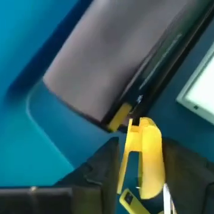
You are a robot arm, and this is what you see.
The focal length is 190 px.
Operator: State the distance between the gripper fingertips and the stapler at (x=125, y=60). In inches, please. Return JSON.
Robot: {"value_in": 2.3}
